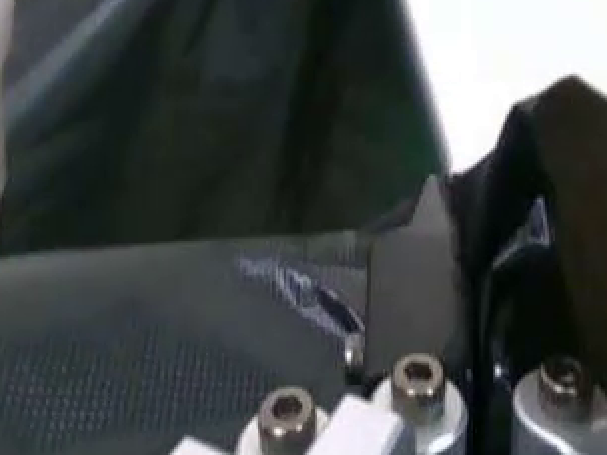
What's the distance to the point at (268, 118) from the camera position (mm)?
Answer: 371mm
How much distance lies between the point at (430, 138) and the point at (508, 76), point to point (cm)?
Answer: 15.3cm
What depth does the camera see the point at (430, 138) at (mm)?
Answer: 414mm
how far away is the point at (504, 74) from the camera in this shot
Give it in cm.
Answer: 52.6cm
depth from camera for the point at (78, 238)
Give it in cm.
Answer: 31.8cm
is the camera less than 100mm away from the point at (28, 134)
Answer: No
